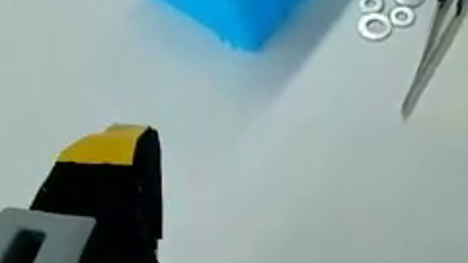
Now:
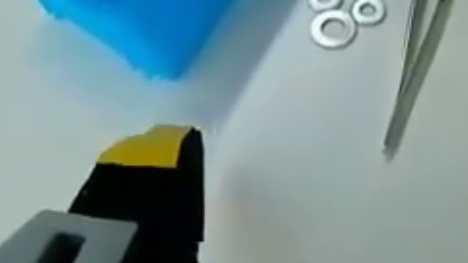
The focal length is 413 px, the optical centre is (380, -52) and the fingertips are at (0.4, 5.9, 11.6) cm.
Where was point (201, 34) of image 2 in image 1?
[277, 20]
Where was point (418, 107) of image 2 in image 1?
[427, 92]
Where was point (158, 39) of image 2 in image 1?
[246, 19]
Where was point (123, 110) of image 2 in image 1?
[211, 72]
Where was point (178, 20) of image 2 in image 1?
[261, 6]
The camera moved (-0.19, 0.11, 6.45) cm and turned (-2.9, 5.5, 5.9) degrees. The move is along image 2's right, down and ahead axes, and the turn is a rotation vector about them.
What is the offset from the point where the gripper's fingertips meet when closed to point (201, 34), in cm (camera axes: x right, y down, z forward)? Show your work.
In image 1: (277, 20)
Lens distortion: too large to triangulate
Depth by eye ~ 16.2 cm
Right of the camera ~ -7.6 cm
Down from the camera ~ 3.7 cm
From the fingertips = (right, down, depth) - fingertips = (-7.6, 3.7, 16.2) - (0.4, 5.9, 11.6) = (-8.0, -2.2, 4.6) cm
Between the fingers? no
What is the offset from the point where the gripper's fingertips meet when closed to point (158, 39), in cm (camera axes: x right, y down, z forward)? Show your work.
In image 1: (246, 19)
Lens distortion: too large to triangulate
Depth by eye ~ 13.2 cm
Right of the camera ~ -8.1 cm
Down from the camera ~ 3.3 cm
From the fingertips = (right, down, depth) - fingertips = (-8.1, 3.3, 13.2) - (0.4, 5.9, 11.6) = (-8.5, -2.6, 1.6) cm
Between the fingers? no
